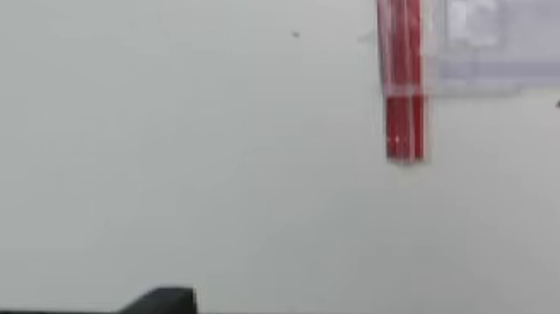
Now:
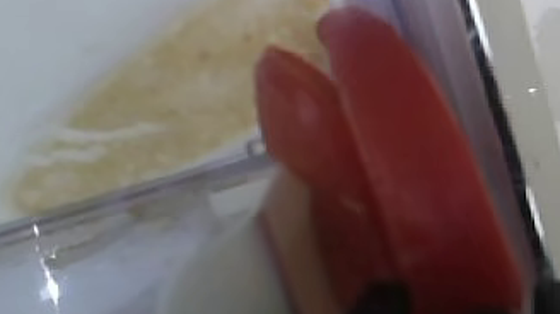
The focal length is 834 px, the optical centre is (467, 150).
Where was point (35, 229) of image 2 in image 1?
out of view
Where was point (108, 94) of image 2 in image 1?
out of view
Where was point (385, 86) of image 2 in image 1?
out of view
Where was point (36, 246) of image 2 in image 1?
out of view
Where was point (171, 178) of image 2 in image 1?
out of view
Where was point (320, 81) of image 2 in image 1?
out of view
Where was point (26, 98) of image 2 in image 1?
out of view
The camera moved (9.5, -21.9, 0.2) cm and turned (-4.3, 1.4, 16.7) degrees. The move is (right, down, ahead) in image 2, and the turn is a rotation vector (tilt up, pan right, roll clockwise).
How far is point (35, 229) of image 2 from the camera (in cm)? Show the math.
Match in image 1: out of view, so can't triangulate
Estimated depth ≈ 16.3 cm
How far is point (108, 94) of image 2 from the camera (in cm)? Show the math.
Match in image 1: out of view, so can't triangulate
Estimated depth ≈ 15.5 cm
